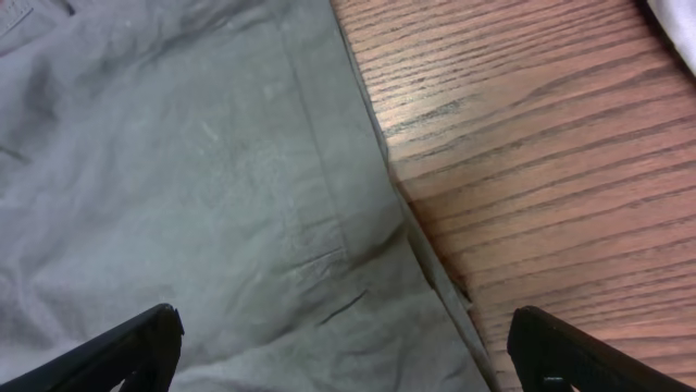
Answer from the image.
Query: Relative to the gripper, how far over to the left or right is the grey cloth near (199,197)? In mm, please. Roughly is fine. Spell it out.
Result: Left: eighty millimetres.
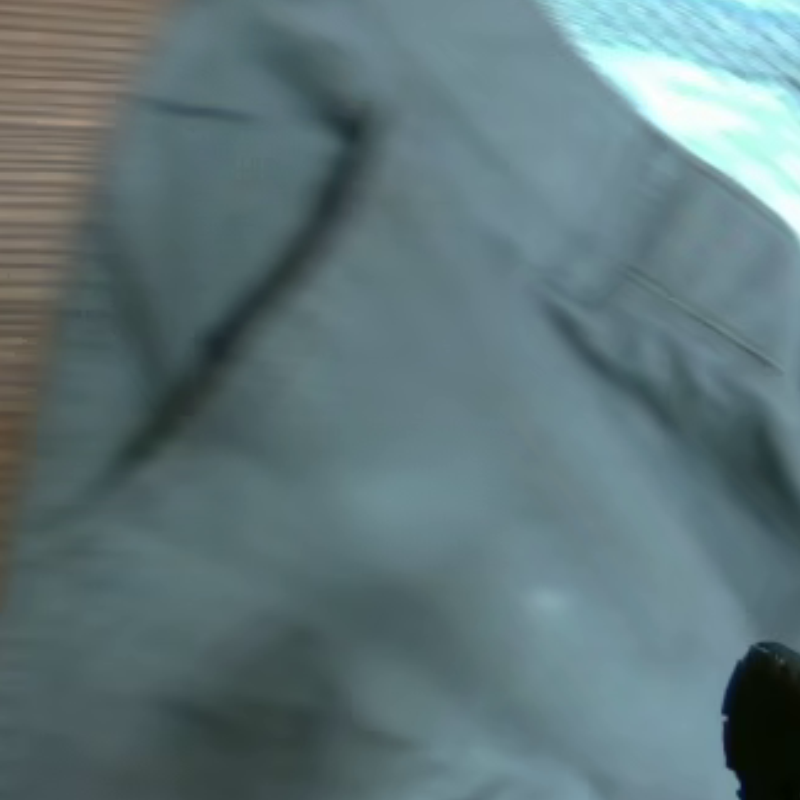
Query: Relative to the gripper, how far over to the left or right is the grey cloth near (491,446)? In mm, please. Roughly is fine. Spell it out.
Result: Right: thirty-six millimetres.
